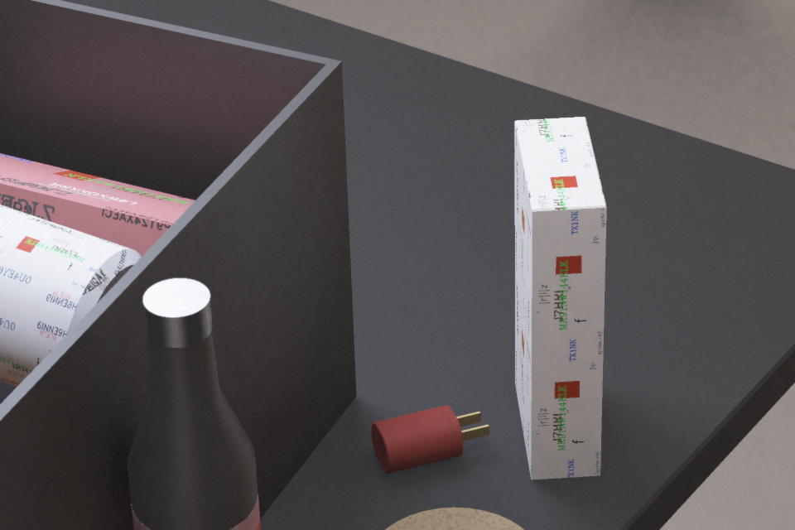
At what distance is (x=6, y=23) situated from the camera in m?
1.44

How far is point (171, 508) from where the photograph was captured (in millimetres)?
1204

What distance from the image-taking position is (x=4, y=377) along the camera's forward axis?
1264mm

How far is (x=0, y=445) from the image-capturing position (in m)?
1.12

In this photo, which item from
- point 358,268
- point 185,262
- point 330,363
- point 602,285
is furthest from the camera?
point 358,268

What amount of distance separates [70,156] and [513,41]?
2246mm

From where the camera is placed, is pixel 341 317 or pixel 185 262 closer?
pixel 185 262

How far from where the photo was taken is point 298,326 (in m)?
1.39

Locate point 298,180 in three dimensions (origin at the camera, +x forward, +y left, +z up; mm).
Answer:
(1348, 51, 43)

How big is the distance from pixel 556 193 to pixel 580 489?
0.18 m

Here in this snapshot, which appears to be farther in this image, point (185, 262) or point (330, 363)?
point (330, 363)

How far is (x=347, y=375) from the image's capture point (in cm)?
146.9

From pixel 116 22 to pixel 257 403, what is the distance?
222mm

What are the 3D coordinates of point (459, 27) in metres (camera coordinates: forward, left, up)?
(3.718, -0.088, 0.338)

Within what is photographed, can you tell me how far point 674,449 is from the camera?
4.731ft

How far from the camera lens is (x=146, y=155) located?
4.762ft

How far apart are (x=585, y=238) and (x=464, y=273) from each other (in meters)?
0.26
